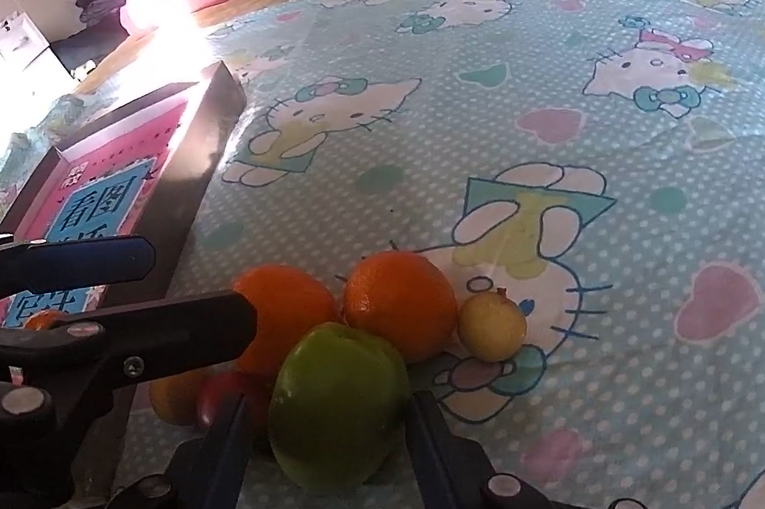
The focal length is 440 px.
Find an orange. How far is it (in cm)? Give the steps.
Pixel: (397, 295)
Edges: (353, 270), (452, 333)
Apparent size = sqrt((452 - 353)^2 + (333 - 270)^2) = 117 px
Actual size ≈ 3.7 cm
Depth = focal length * actual size / apparent size = 440 * 3.7 / 117 = 13.9 cm
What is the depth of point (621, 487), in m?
0.089
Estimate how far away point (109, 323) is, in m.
0.085
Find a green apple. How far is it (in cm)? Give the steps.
Pixel: (342, 391)
Edges: (273, 391), (398, 429)
Apparent size = sqrt((398 - 273)^2 + (429 - 391)^2) = 131 px
Actual size ≈ 3.5 cm
Depth = focal length * actual size / apparent size = 440 * 3.5 / 131 = 11.8 cm
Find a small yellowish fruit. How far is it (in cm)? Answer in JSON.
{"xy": [491, 324], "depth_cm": 12.8}
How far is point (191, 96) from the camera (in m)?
0.311
